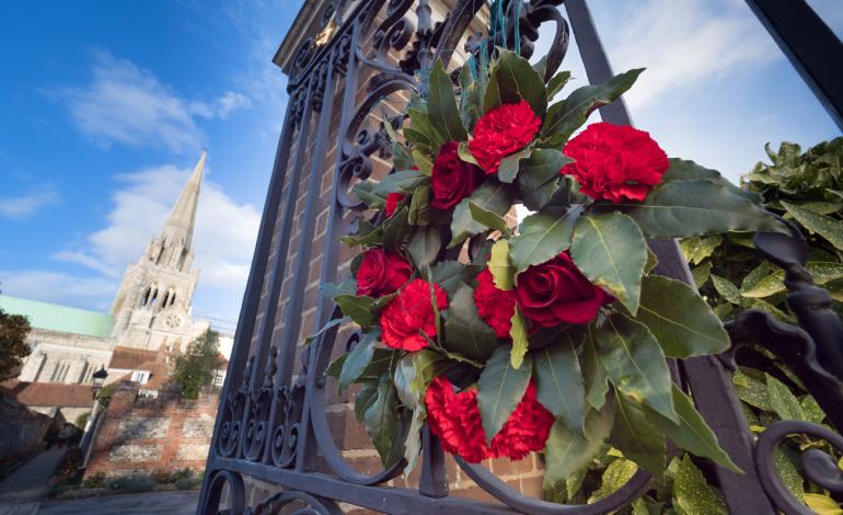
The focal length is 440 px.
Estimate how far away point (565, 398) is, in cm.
29.2
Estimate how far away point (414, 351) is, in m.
0.314
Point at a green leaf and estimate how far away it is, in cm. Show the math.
Position in the image: (696, 210)
Edges: (600, 206), (784, 226)
Size in the image = √((784 - 600)² + (226 - 206)²) = 185 px
Real size ≈ 12.2 cm
Distance from the camera = focal length · real size / size in the image = 440 · 12.2 / 185 = 29.0 cm
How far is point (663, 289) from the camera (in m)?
0.291
